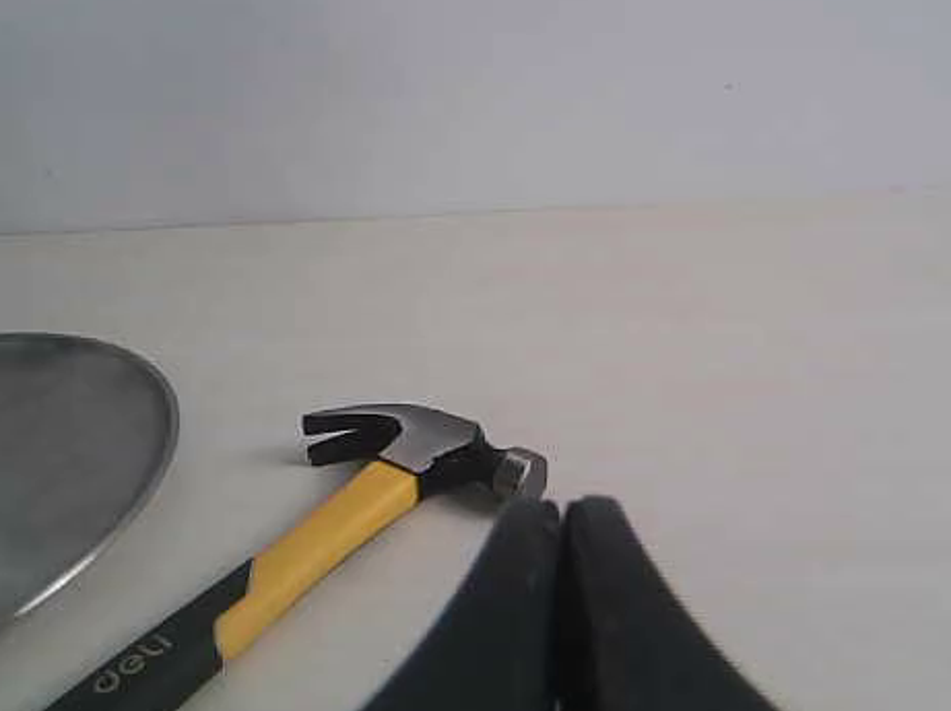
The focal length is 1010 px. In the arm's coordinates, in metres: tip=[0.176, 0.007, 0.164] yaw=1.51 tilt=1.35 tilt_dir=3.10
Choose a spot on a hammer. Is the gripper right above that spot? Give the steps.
Hammer: pixel (293, 561)
Spot straight below the gripper: below the picture
Offset right in the picture: about -0.110 m
Offset up in the picture: about 0.180 m
Picture right, in the arm's axes = (cos(yaw), sin(yaw)) = (cos(1.51), sin(1.51)) = (0.061, 0.998)
Picture up, in the arm's axes = (-sin(yaw), cos(yaw)) = (-0.998, 0.061)
Move = offset right * picture right + offset up * picture up = -0.110 * (0.061, 0.998) + 0.180 * (-0.998, 0.061) = (-0.186, -0.099) m
Goal = tip + move = (0.176, 0.007) + (-0.186, -0.099) = (-0.010, -0.092) m
Length of the move = sqrt((-0.186)^2 + (-0.099)^2) = 0.211 m
Lined up (within 0.02 m)? 0.211 >= 0.02, so no
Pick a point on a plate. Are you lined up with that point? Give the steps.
Plate: pixel (23, 456)
Spot straight below the gripper: below the picture
Offset right in the picture: about -0.257 m
Offset up in the picture: about 0.271 m
Picture right, in the arm's axes = (cos(yaw), sin(yaw)) = (cos(1.51), sin(1.51)) = (0.061, 0.998)
Picture up, in the arm's axes = (-sin(yaw), cos(yaw)) = (-0.998, 0.061)
Move = offset right * picture right + offset up * picture up = -0.257 * (0.061, 0.998) + 0.271 * (-0.998, 0.061) = (-0.286, -0.240) m
Goal = tip + move = (0.176, 0.007) + (-0.286, -0.240) = (-0.110, -0.233) m
Length of the move = sqrt((-0.286)^2 + (-0.240)^2) = 0.373 m
Lined up (within 0.02 m)? 0.373 >= 0.02, so no
